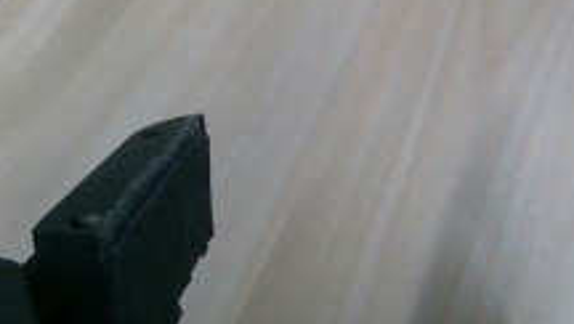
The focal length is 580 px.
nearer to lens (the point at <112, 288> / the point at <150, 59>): the point at <112, 288>
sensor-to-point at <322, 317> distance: 130mm
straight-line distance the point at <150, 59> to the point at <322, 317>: 78mm
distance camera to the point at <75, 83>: 152mm
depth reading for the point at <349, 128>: 146mm
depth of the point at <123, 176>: 77mm
